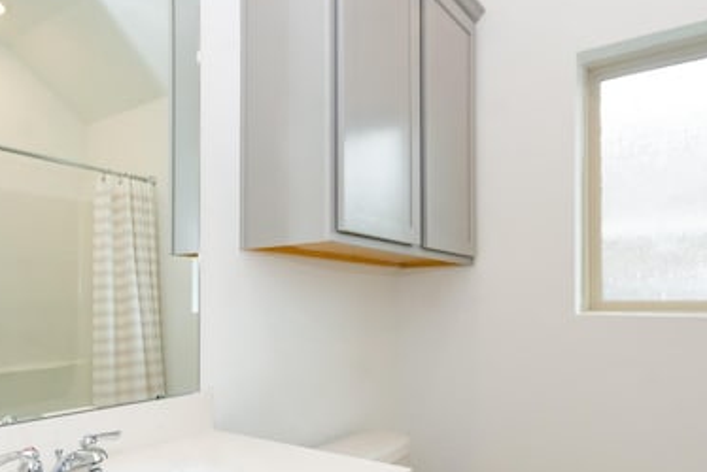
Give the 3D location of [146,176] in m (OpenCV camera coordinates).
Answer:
(-0.49, -0.14, 1.24)

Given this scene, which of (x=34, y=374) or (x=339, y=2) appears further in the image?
(x=339, y=2)

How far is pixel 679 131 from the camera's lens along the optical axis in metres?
1.79

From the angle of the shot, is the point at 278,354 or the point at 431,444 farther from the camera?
the point at 431,444

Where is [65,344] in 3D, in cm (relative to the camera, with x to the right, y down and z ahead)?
(-60, 23, 104)

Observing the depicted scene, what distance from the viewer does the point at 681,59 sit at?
1.82 metres

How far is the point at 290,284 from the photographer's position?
160 centimetres

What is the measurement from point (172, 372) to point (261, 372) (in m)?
0.31

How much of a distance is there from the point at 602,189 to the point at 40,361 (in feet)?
5.74

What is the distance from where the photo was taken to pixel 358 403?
185cm

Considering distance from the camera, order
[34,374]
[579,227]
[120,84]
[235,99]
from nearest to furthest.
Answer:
[34,374] < [120,84] < [235,99] < [579,227]

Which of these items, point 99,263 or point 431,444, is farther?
point 431,444

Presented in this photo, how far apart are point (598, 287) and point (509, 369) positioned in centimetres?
40

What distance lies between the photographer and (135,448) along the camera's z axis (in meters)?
1.10

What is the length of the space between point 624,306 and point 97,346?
159 centimetres

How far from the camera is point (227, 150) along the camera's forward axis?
1432 mm

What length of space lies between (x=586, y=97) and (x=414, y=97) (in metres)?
0.70

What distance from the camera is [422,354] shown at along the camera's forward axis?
202 centimetres

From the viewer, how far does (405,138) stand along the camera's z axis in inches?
60.4

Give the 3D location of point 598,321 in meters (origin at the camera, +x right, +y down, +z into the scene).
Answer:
(0.77, 0.28, 1.70)

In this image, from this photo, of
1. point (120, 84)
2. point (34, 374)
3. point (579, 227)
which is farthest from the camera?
point (579, 227)

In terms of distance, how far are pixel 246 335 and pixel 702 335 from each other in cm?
130

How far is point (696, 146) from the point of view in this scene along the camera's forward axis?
177cm
